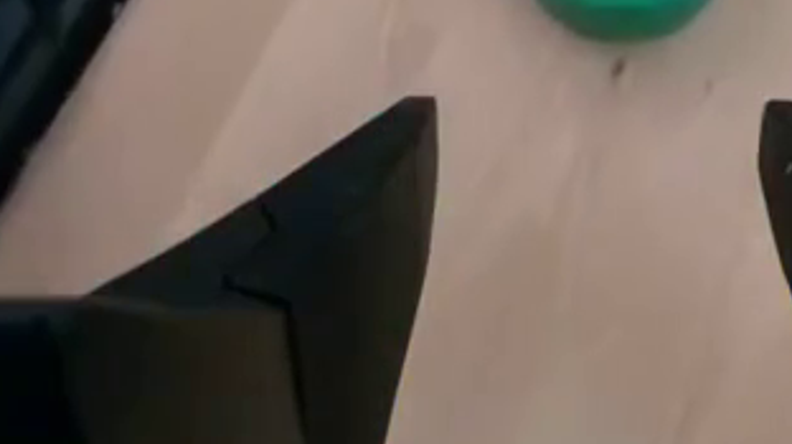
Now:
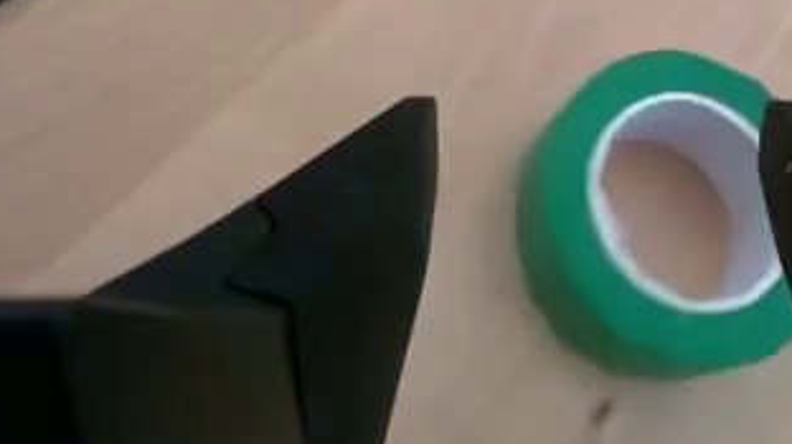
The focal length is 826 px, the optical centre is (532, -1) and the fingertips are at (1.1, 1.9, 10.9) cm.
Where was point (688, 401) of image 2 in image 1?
[679, 38]
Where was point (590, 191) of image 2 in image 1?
out of view
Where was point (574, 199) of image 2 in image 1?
out of view
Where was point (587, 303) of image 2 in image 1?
out of view
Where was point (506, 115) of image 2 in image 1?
out of view
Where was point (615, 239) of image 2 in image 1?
out of view
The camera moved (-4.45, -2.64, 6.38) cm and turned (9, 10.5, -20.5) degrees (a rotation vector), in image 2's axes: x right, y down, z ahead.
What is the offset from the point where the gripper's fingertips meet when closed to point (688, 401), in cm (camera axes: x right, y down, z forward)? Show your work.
In image 1: (679, 38)
Lens distortion: small
Without the rotation = (679, 38) rotated by (-9, -10.5, 20.5) degrees = (484, 189)
Shift in y = 189 - 401 = -212 px
Pixels from centre = 189 - (-1) = 190 px
Depth = (focal length * move down - pixels from centre * move ahead) / shift = (826 * (-2.64) - 190 * 6.38) / (-212) = (-2180.64 - 1212.2) / (-212) = -3392.84 / (-212) = 16.0 cm
Right of the camera = (x - centre x) * depth / focal length = (688 - 532) * 16.0 / 826 = 3.0 cm
Down from the camera = (y - centre y) * depth / focal length = (401 - (-1)) * 16.0 / 826 = 7.8 cm
Offset = (right, down, depth) - fingertips = (3.0, 7.8, 16.0) - (1.1, 1.9, 10.9) = (1.9, 5.9, 5.1) cm
Would closing now pinch that exact spot? no
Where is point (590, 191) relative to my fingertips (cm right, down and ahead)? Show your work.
In image 1: out of view, so can't triangulate
Depth ~ 15.3 cm
Right of the camera = (x - centre x) * depth / focal length = (590 - 532) * 15.3 / 826 = 1.1 cm
Down from the camera = (y - centre y) * depth / focal length = (191 - (-1)) * 15.3 / 826 = 3.6 cm
Offset = (right, down, depth) - fingertips = (1.1, 3.6, 15.3) - (1.1, 1.9, 10.9) = (0.0, 1.7, 4.4) cm
Would closing now pinch that exact spot? no
